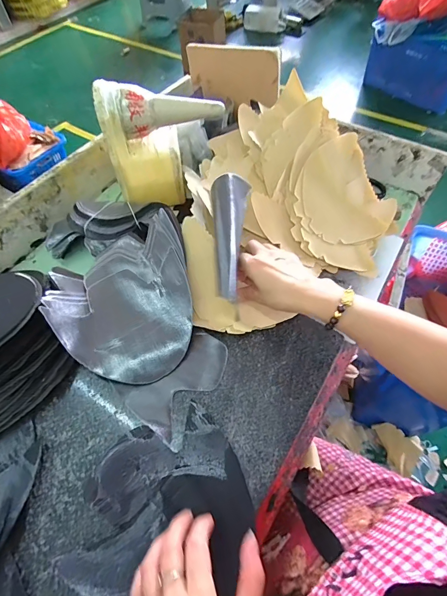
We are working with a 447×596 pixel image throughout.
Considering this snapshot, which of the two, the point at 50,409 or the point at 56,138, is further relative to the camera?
the point at 56,138

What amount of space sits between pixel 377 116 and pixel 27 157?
2239 mm

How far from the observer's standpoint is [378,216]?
509 mm

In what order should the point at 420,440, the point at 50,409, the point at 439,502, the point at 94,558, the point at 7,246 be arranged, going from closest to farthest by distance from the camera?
the point at 439,502 < the point at 94,558 < the point at 50,409 < the point at 7,246 < the point at 420,440

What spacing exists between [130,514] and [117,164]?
474 mm

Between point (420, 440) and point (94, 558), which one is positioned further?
point (420, 440)

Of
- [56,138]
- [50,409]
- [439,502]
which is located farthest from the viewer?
[56,138]

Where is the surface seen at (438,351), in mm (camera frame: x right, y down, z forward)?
(212, 53, 331)

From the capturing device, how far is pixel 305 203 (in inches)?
19.37

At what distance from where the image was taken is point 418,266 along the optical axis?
2.518ft

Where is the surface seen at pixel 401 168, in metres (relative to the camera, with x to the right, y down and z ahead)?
(0.321, -0.233, 0.603)

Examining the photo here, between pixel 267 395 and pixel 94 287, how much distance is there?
27.3 centimetres

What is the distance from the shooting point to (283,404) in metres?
0.397

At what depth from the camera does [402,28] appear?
1.908 metres

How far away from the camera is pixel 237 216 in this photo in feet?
1.474

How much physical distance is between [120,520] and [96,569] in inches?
1.66

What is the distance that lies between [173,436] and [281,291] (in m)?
0.206

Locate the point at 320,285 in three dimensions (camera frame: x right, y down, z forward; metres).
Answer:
(0.111, -0.014, 0.384)

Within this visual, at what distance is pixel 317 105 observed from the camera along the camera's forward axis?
0.526 metres

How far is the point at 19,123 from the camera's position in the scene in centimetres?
166.3

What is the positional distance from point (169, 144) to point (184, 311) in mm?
290

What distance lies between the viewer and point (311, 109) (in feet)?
1.727
